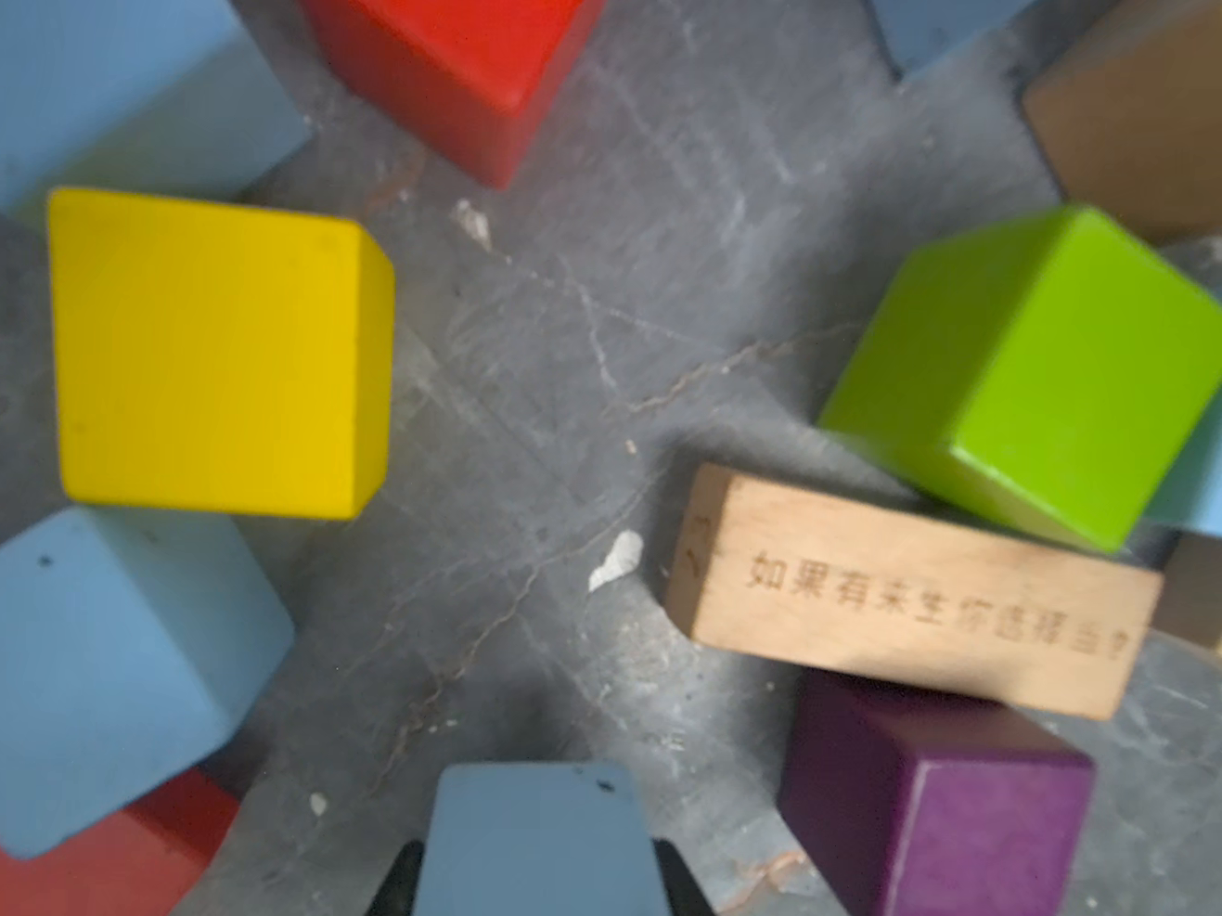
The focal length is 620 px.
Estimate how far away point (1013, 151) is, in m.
0.098
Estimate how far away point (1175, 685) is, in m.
0.120
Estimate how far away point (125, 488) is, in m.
0.066
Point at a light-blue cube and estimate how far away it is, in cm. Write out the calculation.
Pixel: (86, 660)
Edge pixels: (12, 539), (158, 784)
Size in the image = √((158 - 12)² + (784 - 539)²) = 285 px
Physical size ≈ 3.0 cm
Distance = focal length × physical size / size in the image = 620 × 3.0 / 285 = 6.5 cm
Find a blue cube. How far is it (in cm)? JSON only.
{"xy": [73, 64], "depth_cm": 5.9}
